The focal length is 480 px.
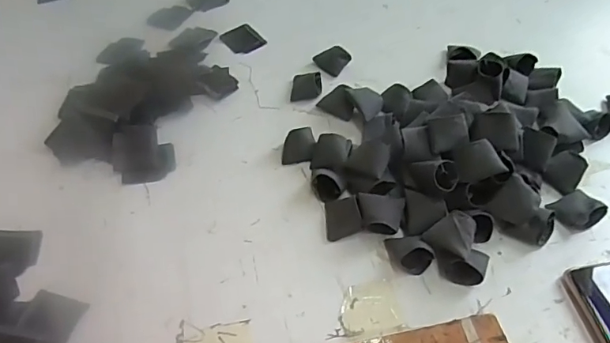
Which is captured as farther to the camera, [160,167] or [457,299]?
[160,167]

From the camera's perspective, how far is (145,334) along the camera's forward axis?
1.320ft

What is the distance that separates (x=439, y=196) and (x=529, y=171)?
0.346 feet

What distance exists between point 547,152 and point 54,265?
0.494 meters

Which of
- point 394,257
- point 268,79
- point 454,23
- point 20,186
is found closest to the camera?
point 394,257

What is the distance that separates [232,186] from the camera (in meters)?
0.503

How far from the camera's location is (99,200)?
0.491 metres

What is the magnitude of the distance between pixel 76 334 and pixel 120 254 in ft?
0.266

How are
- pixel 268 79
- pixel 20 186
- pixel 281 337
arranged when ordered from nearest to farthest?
1. pixel 281 337
2. pixel 20 186
3. pixel 268 79

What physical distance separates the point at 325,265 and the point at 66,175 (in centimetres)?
29.8

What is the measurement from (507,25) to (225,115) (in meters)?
0.426

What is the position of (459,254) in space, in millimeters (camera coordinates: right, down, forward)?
(135, 73, 417)

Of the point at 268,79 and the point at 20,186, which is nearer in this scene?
the point at 20,186

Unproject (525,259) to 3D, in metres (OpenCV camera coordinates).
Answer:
(0.204, 0.082, 0.443)

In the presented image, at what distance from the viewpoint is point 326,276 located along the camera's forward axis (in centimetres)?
43.7

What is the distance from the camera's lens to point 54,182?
51.1 cm

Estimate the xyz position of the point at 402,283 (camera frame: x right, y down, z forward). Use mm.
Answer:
(88, 101, 431)

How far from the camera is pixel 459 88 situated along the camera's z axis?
23.12 inches

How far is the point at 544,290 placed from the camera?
426 mm

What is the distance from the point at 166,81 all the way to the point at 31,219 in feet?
0.709

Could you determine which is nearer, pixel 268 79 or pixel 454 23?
pixel 268 79

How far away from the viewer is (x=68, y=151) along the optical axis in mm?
531

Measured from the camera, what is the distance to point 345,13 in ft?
2.325
